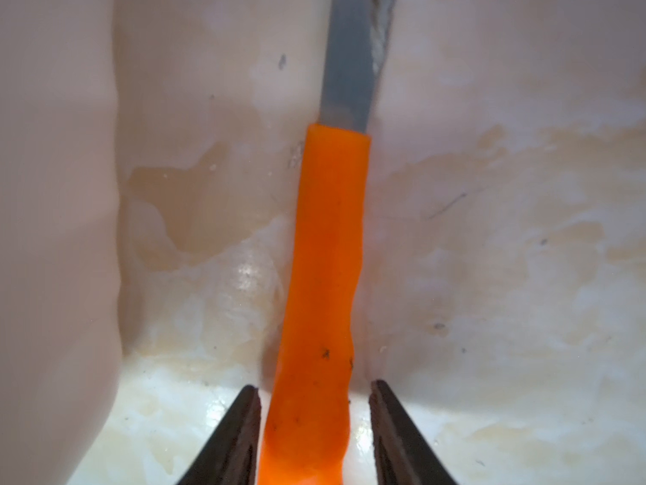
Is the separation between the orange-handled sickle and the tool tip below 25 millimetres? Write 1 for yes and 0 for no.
1
